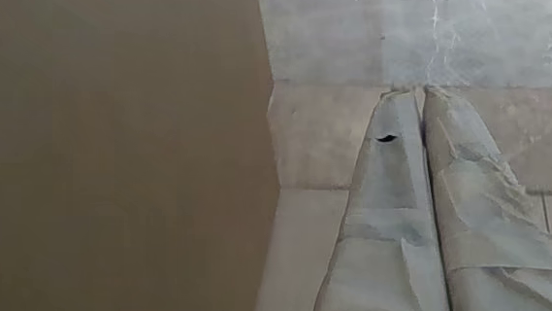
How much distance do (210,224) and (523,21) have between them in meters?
0.877

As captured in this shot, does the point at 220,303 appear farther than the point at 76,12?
Yes

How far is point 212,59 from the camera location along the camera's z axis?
2.213ft

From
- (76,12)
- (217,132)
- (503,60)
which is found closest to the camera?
(76,12)

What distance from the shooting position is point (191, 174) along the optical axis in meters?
0.617

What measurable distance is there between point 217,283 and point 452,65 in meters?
0.691

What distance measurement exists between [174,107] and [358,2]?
886 millimetres

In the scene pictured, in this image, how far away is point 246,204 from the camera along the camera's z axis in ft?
2.681

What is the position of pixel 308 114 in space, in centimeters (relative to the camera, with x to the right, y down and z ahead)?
(6.2, -7.4, 112.7)

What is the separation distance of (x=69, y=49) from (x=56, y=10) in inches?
0.97

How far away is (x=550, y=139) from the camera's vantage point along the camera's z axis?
39.63 inches

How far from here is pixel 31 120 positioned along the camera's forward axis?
1.190 ft

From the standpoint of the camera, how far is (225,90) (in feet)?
2.348

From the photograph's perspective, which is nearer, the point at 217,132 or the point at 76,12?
the point at 76,12

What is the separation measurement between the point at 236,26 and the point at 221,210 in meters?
0.215

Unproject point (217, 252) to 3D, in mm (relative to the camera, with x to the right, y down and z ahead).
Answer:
(-60, 105, 703)

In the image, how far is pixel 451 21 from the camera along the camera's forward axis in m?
1.270

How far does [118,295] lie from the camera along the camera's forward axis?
1.557 ft

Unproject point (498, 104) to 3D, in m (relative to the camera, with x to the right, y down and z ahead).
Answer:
(0.397, -0.091, 1.080)

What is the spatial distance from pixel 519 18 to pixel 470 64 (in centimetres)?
19.1

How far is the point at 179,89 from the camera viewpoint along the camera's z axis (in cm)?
58.5

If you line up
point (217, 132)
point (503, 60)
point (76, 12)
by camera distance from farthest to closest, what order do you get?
point (503, 60), point (217, 132), point (76, 12)
